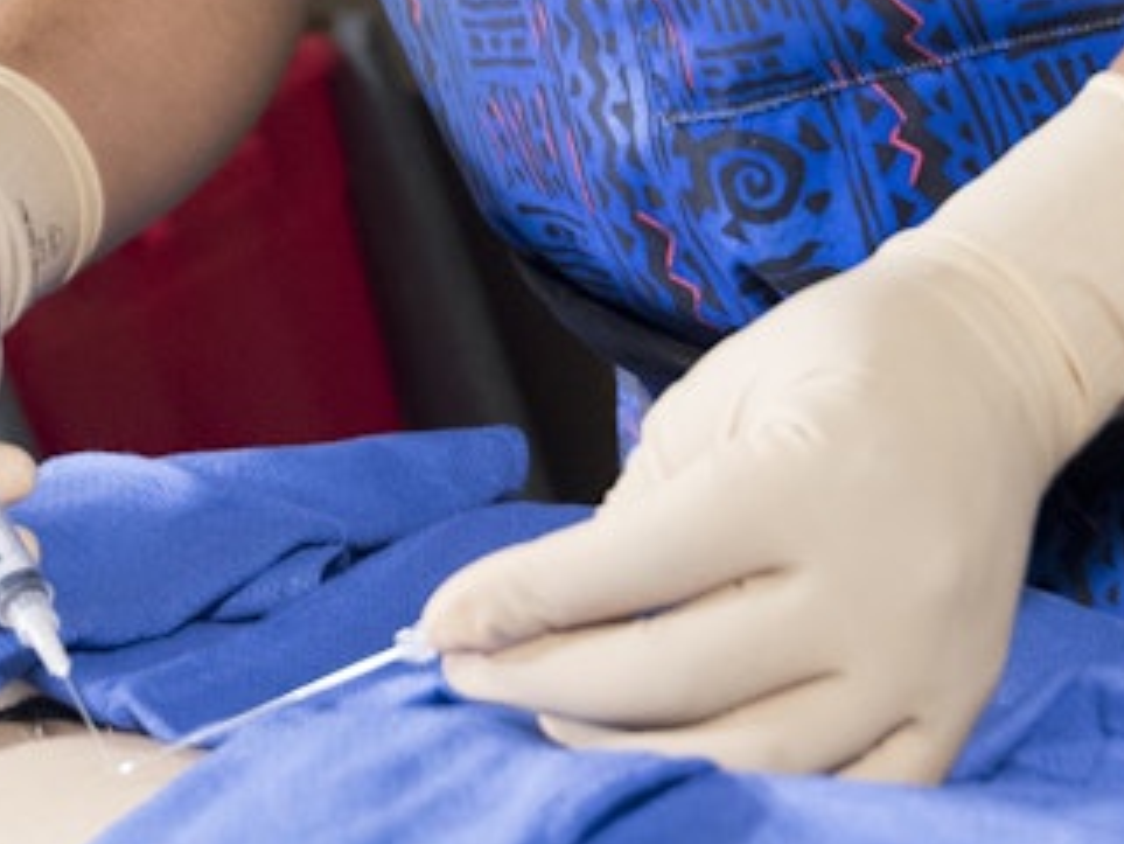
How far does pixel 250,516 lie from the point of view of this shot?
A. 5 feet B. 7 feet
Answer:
A. 5 feet
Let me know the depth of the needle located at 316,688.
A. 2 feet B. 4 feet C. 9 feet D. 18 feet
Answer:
B. 4 feet
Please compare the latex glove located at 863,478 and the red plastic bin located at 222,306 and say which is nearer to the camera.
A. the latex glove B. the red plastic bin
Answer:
A. the latex glove
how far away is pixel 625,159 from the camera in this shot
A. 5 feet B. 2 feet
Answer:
A. 5 feet
